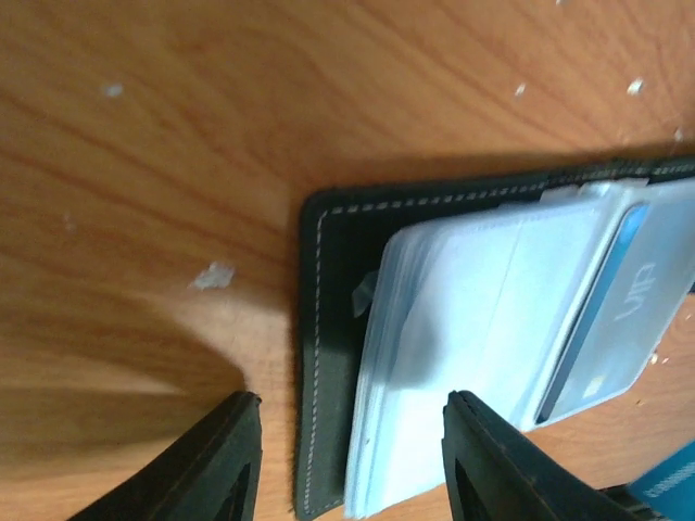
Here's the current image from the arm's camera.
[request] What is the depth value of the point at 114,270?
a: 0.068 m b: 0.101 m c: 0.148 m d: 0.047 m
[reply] a
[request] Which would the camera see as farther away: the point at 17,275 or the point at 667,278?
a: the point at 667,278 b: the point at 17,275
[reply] a
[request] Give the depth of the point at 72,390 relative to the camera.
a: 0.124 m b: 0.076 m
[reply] b
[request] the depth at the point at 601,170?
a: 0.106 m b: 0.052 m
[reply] a
